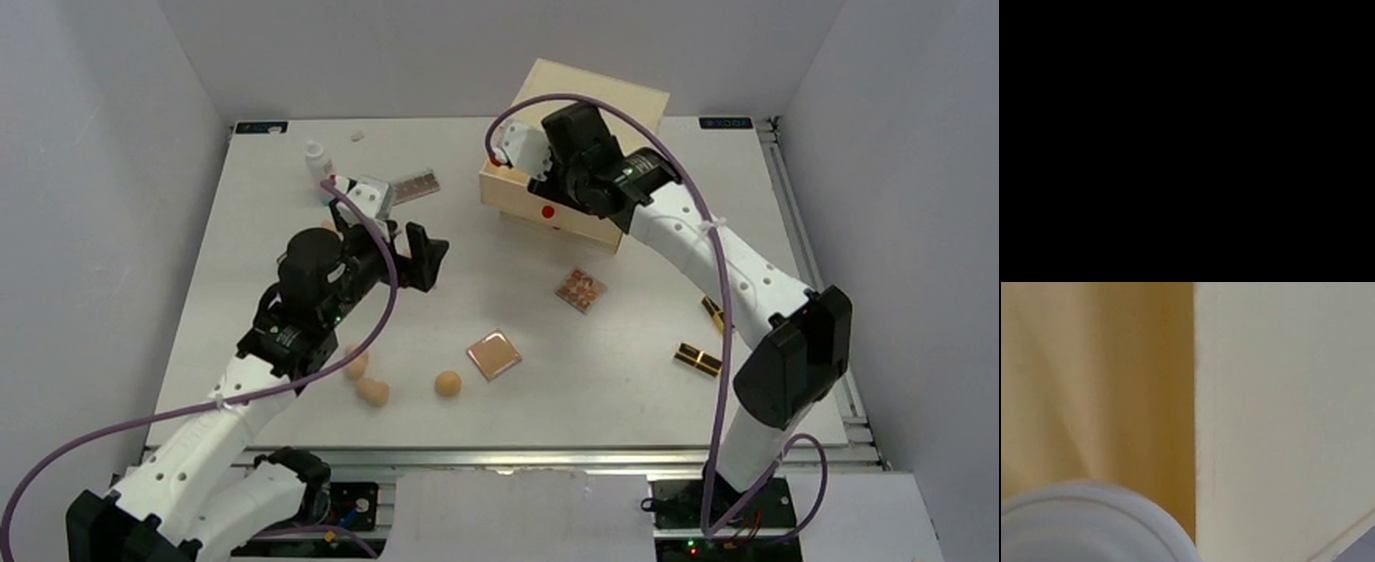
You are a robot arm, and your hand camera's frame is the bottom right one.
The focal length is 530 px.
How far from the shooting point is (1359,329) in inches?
8.96

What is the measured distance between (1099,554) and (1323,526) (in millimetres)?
193

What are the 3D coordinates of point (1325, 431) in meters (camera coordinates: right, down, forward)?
(0.055, 0.005, 0.227)

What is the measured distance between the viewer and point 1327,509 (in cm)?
24.7

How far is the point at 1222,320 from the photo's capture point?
0.160 m

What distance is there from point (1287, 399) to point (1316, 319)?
1.17 inches

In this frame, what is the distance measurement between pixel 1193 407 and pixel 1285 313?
0.049 metres

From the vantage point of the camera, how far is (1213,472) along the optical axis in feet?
0.568

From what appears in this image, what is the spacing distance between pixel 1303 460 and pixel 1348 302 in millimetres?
62

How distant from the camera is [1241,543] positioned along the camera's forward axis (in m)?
0.198

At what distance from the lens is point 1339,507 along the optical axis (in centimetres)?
25.6

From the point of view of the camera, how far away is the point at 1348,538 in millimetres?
273

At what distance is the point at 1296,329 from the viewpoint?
0.192m

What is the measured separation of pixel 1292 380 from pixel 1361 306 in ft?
0.162

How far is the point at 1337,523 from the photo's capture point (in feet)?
0.853

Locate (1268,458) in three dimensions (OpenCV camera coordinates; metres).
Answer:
(0.029, 0.014, 0.198)

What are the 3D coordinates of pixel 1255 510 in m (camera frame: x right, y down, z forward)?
(0.025, 0.033, 0.199)

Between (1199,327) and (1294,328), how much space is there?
50mm
